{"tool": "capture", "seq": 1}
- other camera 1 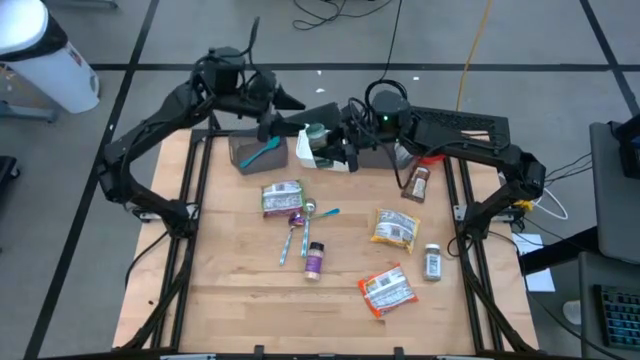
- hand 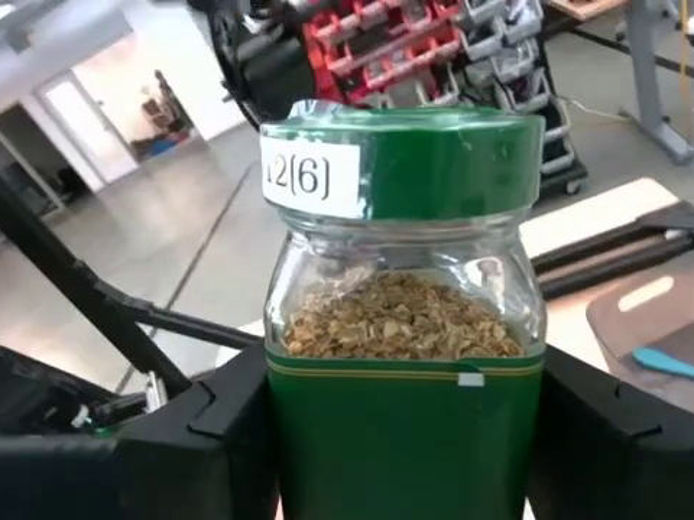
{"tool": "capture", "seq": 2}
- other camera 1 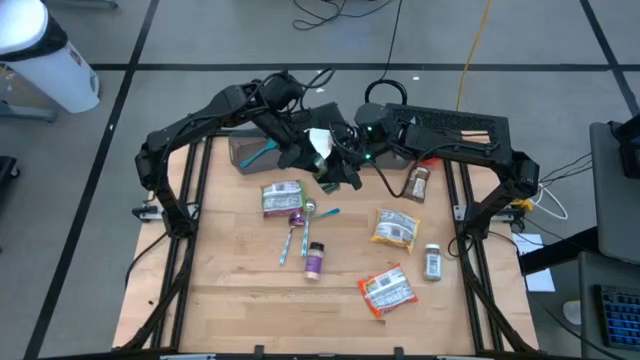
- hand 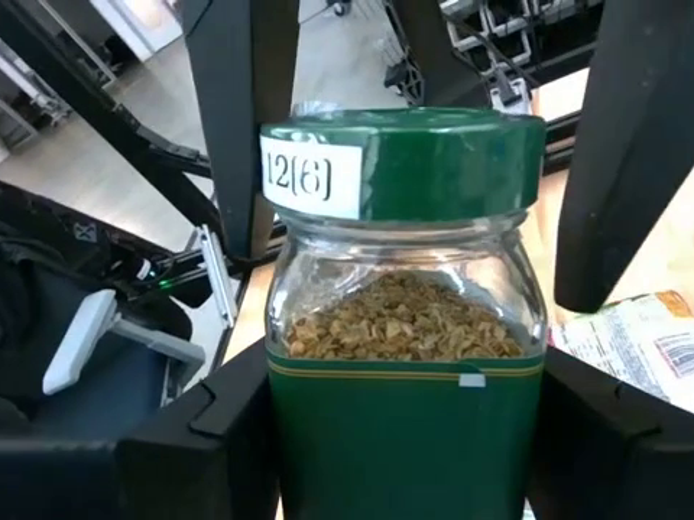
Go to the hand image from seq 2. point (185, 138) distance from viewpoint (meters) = 3.71
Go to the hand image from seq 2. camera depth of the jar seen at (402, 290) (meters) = 0.07
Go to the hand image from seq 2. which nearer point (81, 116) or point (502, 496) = point (502, 496)
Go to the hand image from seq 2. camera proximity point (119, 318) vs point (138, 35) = point (119, 318)
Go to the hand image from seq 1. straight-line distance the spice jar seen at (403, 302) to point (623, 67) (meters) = 3.64
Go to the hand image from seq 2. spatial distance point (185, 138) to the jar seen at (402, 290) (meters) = 3.99
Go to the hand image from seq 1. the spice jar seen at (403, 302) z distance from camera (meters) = 0.07
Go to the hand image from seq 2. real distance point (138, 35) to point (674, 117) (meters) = 6.28
